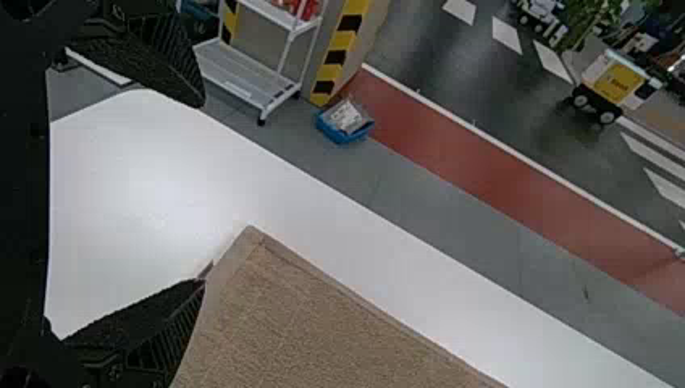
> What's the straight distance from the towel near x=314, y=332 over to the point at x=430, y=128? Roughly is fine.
Roughly 8 ft
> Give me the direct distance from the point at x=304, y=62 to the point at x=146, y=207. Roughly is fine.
Roughly 6 ft
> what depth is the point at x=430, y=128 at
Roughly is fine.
Roughly 8 ft
